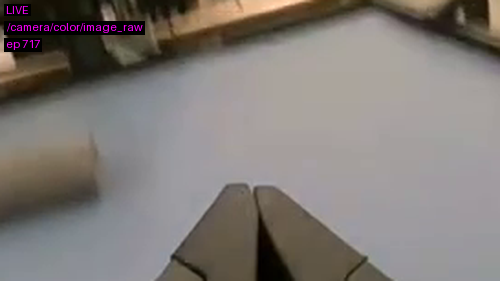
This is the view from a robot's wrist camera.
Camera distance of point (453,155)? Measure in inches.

About 17.4 inches.

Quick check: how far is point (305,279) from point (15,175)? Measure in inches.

Looks like 15.3 inches.

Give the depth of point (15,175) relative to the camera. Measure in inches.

It's 16.5 inches away.

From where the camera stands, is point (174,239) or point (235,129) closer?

Point (174,239), I think.

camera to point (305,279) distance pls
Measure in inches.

Roughly 2.8 inches from the viewpoint.

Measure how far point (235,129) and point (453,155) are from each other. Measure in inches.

Somewhere around 7.4 inches.

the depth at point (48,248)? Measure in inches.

Looks like 16.1 inches.

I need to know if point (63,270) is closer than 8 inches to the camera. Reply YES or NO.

NO

